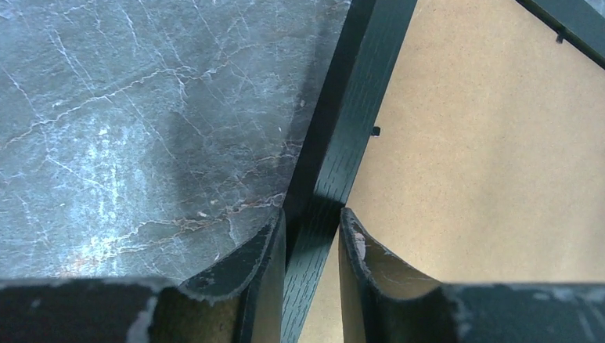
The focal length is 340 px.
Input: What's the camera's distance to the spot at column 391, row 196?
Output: 16.3 centimeters from the camera.
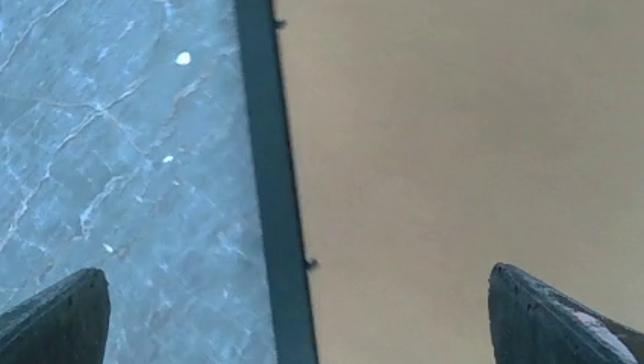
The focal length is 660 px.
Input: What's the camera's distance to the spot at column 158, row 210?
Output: 34.9 centimeters from the camera.
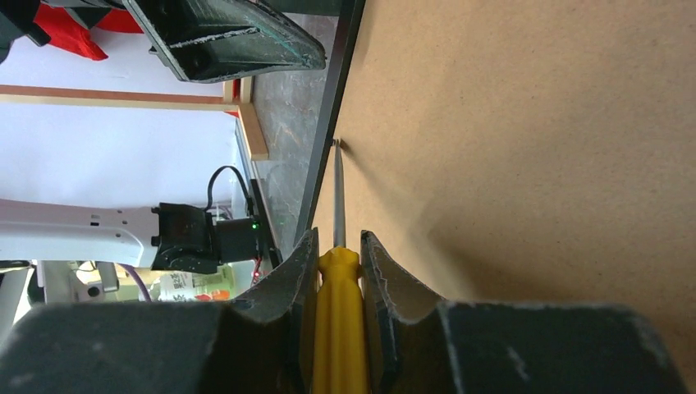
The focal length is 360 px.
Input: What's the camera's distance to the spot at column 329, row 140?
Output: 22.2 centimeters from the camera.
